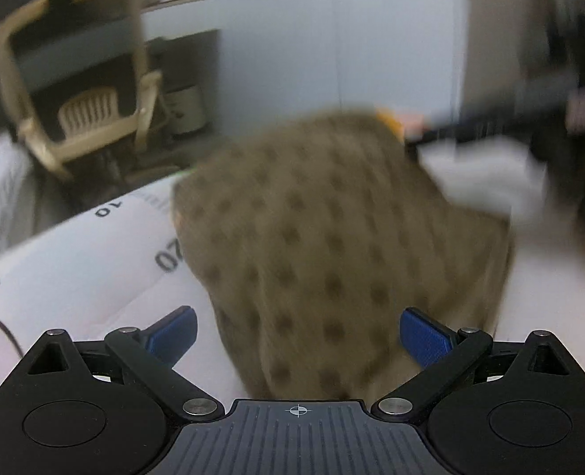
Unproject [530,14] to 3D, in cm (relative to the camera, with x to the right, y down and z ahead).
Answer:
(73.5, -68.1, 63.1)

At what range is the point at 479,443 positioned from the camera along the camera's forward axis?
0.142ft

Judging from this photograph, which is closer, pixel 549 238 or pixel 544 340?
pixel 544 340

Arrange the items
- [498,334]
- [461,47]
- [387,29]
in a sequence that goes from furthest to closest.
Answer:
[387,29] → [461,47] → [498,334]

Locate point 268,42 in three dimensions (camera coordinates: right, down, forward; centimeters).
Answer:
(-9.0, -70.5, 104.3)

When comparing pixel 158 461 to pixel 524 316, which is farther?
pixel 524 316

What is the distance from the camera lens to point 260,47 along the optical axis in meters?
1.09

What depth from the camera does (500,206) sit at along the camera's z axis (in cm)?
25.4

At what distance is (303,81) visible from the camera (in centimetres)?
101.1

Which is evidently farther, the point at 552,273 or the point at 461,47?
the point at 461,47

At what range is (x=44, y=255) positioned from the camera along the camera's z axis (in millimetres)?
241

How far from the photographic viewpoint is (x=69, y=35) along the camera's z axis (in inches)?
25.06

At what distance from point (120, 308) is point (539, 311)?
0.953 ft

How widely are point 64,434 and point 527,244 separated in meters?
0.29

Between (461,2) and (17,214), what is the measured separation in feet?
3.40

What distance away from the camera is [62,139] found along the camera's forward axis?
2.609ft

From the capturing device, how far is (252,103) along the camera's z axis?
134.3 centimetres

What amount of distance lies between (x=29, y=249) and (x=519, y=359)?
0.37m

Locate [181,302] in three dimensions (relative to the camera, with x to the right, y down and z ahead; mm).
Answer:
(-76, 45, 212)

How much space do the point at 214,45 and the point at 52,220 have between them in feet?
3.54

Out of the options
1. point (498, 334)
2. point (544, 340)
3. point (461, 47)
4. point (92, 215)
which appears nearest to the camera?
point (544, 340)

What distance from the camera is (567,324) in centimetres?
15.8

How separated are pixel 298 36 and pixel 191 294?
972 mm
